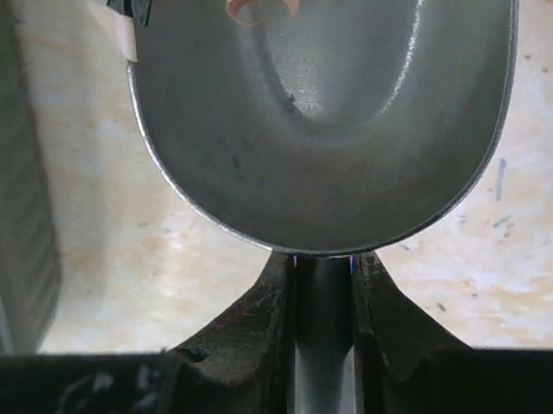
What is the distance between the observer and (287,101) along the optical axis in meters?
0.148

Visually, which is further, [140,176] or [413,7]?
[140,176]

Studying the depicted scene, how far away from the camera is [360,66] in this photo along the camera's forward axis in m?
0.143

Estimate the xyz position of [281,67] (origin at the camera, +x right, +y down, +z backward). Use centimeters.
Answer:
(0.2, -3.9, -14.7)

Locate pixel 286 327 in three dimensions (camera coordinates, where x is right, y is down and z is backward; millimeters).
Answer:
(2, 21, -94)

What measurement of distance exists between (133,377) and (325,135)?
11.9cm

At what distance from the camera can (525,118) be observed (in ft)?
0.719

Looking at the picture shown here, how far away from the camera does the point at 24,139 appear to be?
254mm

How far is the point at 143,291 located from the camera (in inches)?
12.94

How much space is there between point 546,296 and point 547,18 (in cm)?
15.9

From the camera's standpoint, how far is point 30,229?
268mm

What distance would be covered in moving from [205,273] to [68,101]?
118 millimetres

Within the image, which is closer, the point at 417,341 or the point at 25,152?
the point at 417,341

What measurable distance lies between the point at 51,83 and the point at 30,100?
0.016 meters

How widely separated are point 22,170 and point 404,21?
192mm

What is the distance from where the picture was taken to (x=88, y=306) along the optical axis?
1.132 feet

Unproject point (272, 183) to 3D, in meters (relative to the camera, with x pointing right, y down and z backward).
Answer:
(0.000, -0.006, -0.138)

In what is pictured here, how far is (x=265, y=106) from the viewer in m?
0.147

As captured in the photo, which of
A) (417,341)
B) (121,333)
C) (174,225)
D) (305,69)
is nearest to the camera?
(417,341)

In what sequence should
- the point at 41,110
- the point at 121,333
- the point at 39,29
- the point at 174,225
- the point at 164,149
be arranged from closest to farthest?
the point at 164,149
the point at 39,29
the point at 41,110
the point at 174,225
the point at 121,333

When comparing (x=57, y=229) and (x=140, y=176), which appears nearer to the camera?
(x=140, y=176)

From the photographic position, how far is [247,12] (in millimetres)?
143

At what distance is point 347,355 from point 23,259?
196 millimetres
